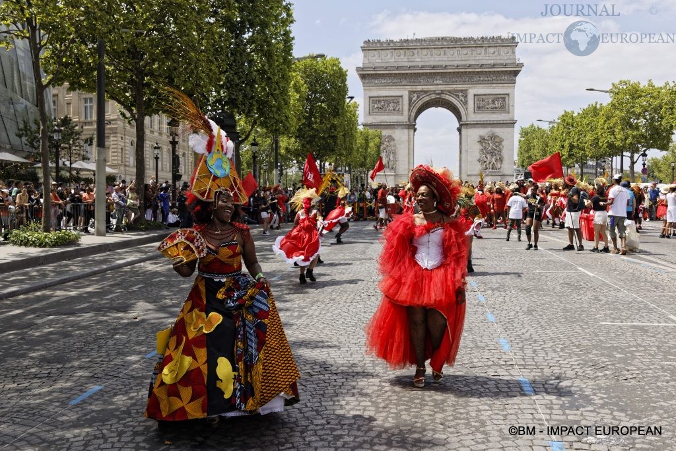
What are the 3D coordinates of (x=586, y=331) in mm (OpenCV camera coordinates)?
(2601, 1112, 7188)

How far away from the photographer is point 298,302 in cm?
924

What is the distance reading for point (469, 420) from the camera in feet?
14.5

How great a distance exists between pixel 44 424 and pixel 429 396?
2.62 meters

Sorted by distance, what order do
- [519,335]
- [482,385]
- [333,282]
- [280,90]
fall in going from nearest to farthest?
1. [482,385]
2. [519,335]
3. [333,282]
4. [280,90]

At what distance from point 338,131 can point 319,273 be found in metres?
37.5

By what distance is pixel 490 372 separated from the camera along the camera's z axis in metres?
5.60

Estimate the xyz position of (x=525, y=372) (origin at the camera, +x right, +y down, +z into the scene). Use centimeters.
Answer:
(153, 120, 560)

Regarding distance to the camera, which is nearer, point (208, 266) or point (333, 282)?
point (208, 266)

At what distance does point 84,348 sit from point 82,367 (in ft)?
2.59

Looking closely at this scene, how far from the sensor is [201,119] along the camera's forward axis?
458cm

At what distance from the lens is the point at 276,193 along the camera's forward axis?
28750 mm

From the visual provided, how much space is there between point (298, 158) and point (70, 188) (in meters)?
28.4

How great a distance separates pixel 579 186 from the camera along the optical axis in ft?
60.6

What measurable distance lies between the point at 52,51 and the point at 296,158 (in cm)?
3455

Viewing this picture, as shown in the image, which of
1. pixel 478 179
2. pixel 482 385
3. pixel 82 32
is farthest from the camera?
pixel 478 179

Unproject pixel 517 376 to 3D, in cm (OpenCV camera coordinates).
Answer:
(144, 120, 550)

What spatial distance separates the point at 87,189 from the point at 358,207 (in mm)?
17494

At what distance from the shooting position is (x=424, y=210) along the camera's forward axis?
5406 millimetres

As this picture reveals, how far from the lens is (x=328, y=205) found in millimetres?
18016

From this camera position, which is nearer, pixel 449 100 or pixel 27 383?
pixel 27 383

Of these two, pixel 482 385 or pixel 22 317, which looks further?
pixel 22 317

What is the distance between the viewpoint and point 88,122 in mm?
58344
